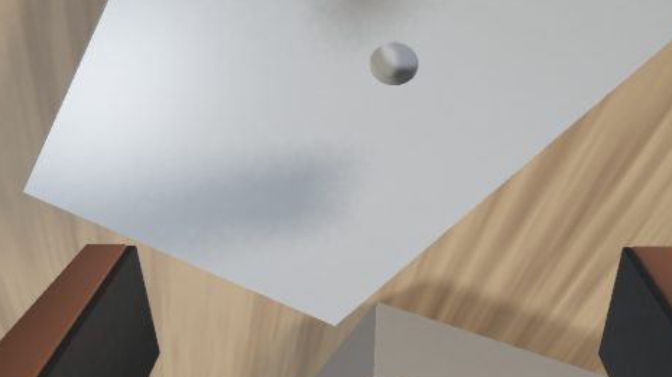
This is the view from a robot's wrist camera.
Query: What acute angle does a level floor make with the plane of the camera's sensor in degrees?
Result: 43 deg.
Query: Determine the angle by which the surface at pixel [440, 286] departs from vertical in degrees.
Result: 90 deg.
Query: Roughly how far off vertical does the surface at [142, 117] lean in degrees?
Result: 90 deg.
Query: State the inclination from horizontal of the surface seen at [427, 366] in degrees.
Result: 90 deg.
